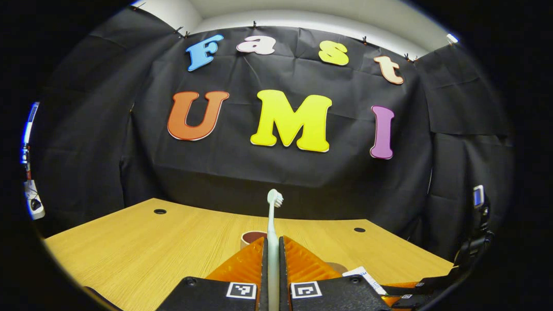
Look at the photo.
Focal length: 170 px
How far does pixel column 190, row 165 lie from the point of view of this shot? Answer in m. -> Its depth is about 0.664 meters.
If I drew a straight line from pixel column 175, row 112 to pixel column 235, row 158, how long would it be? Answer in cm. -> Just about 43.0 centimeters.
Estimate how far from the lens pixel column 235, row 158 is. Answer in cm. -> The depth is 68.4 centimeters.
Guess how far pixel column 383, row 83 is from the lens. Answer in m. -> 0.737 meters or so.
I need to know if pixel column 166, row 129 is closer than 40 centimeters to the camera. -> Nope
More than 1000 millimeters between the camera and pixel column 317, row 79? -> Nope
